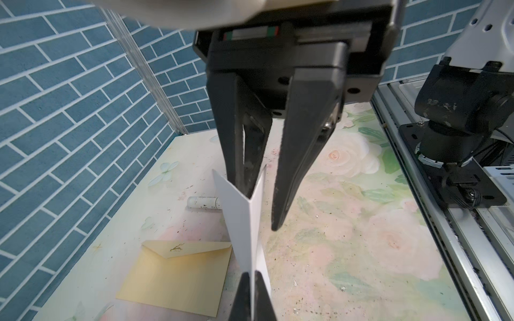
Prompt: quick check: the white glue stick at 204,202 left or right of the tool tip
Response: left

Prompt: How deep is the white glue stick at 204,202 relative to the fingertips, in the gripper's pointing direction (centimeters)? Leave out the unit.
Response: 28.2

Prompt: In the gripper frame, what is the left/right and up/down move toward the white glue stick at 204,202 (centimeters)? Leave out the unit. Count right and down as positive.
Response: -10.0, 14.8

